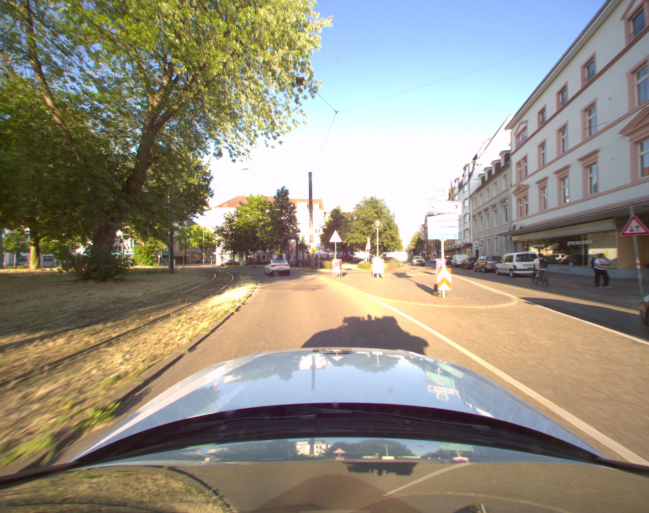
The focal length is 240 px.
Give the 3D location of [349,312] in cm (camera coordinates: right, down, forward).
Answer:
(57, 156, 667)

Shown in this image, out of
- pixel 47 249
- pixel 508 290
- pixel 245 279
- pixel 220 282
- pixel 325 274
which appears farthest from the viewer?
pixel 47 249

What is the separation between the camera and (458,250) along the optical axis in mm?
50277

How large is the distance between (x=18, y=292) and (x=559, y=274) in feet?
99.4

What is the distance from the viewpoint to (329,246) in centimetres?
4010

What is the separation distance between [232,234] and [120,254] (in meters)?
40.2

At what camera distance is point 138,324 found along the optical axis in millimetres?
5982

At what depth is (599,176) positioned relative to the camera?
15206 millimetres

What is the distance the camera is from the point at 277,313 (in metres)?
6.71

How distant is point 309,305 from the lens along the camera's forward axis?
7.77 metres

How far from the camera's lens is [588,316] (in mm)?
6049

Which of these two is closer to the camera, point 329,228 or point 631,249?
point 631,249

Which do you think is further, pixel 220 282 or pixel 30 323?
pixel 220 282

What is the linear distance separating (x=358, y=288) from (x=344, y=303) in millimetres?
3653

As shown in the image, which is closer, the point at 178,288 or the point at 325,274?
the point at 178,288

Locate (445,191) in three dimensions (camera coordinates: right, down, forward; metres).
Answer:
(4.05, -2.18, 8.46)

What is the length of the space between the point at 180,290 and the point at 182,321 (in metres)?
7.44

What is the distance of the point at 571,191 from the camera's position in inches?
698

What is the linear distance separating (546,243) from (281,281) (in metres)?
28.1

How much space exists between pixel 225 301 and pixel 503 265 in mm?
20150

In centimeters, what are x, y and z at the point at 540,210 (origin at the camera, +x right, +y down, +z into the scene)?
(1889, -393, 2171)

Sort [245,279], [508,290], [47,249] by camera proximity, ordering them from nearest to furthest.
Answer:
[508,290] → [245,279] → [47,249]

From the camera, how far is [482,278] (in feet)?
57.2
